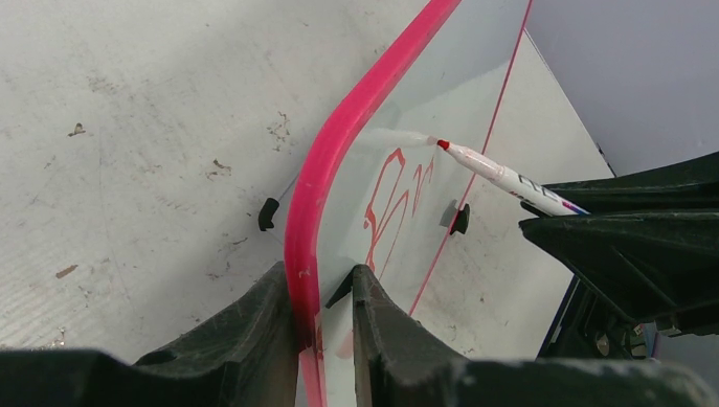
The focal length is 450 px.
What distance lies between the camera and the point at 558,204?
21.9 cm

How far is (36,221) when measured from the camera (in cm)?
25.3

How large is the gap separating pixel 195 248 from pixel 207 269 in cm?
1.7

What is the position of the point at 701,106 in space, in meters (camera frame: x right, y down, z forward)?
(0.526, -0.149, 0.720)

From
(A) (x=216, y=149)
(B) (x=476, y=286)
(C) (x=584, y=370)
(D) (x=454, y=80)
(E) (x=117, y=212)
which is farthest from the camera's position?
(B) (x=476, y=286)

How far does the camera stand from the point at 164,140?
315mm

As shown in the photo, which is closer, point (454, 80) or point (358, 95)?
point (358, 95)

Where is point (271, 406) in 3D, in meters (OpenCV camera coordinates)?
(-0.017, 0.038, 0.083)

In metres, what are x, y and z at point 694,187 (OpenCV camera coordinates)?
(0.152, -0.007, 0.212)

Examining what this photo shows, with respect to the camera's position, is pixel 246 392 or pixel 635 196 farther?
pixel 635 196

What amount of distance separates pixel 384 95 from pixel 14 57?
279mm

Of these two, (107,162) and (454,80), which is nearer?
(454,80)

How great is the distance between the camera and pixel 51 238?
10.05 inches

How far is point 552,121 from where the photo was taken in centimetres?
69.1

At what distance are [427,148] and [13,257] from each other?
0.768ft

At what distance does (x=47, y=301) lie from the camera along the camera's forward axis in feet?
0.801

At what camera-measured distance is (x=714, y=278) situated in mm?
209

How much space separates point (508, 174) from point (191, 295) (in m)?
0.212

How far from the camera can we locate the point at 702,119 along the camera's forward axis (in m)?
0.728

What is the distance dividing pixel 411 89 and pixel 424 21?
1.9 centimetres

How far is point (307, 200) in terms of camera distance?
0.100m

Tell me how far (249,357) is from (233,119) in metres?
0.308

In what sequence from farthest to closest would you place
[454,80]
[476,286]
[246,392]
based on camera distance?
[476,286]
[454,80]
[246,392]
